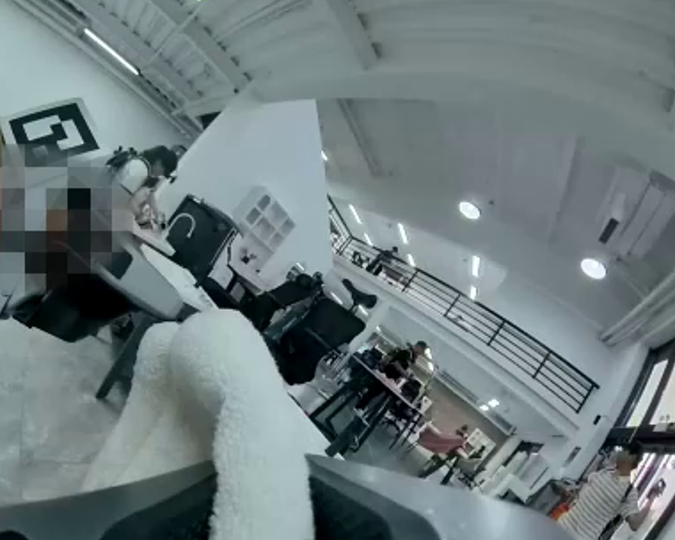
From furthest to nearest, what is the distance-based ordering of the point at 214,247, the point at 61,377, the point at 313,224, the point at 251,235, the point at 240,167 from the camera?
the point at 313,224, the point at 251,235, the point at 240,167, the point at 214,247, the point at 61,377

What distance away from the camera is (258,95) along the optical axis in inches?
121.72

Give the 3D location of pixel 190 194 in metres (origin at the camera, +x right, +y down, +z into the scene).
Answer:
(-1.745, -0.994, 2.982)

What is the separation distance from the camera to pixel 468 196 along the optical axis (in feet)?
19.131

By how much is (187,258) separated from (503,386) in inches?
252.74

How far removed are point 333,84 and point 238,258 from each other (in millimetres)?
2949

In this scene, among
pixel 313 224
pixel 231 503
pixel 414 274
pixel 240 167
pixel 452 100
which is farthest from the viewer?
pixel 414 274

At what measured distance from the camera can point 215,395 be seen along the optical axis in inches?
3.37

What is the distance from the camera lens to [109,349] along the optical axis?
1.451 m

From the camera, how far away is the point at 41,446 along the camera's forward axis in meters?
0.528

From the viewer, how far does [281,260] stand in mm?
5163

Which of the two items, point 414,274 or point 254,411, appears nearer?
point 254,411

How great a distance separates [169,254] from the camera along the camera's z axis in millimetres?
2127

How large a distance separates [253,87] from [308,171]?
1.962 meters

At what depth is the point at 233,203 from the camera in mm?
3695

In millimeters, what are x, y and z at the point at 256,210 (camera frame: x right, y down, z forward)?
(-1262, -988, 4204)

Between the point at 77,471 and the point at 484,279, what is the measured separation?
733.5cm

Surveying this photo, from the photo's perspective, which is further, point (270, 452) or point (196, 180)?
point (196, 180)

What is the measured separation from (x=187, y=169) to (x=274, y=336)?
2.265 metres

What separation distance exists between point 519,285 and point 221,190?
6.143m

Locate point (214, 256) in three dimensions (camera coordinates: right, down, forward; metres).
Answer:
(-1.296, -0.173, 2.670)

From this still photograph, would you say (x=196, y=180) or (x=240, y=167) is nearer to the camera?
(x=196, y=180)

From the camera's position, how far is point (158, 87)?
164.54 inches
